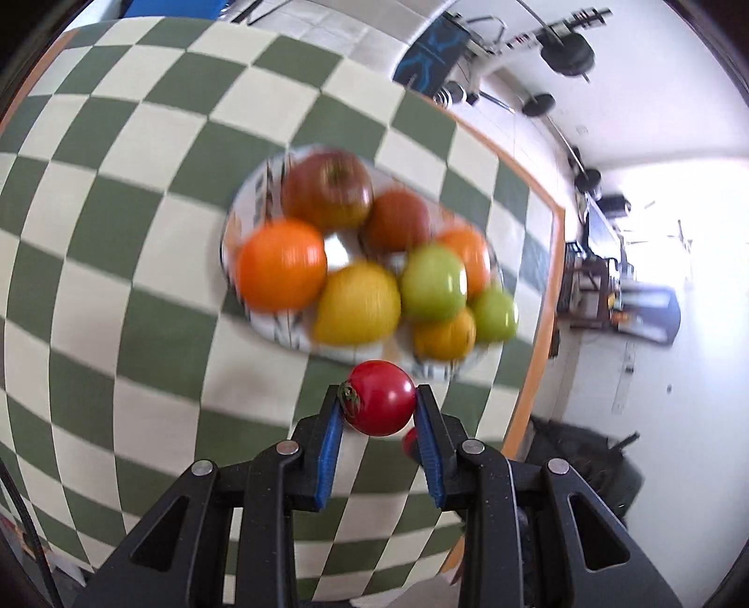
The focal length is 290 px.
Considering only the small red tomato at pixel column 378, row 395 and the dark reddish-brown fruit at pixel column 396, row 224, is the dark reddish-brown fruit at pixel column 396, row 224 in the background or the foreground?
the background

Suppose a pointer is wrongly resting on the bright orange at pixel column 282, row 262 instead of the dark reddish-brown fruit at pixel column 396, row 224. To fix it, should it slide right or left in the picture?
right

